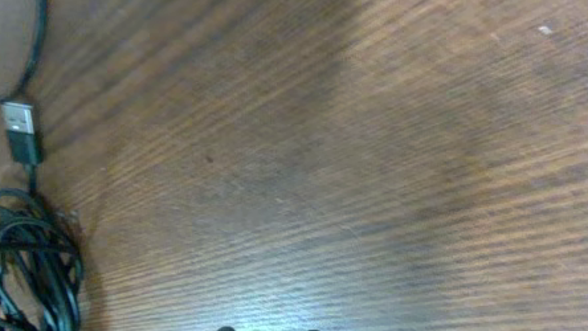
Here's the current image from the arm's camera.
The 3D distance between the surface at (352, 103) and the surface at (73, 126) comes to 13.7 cm.
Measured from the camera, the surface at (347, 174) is 11.8 cm away.
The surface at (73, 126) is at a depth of 19.0 cm.
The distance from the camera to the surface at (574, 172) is 9.0 cm.
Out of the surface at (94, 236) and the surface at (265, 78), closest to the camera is the surface at (265, 78).
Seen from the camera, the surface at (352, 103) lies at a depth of 11.4 cm.
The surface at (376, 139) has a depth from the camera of 11.2 cm.
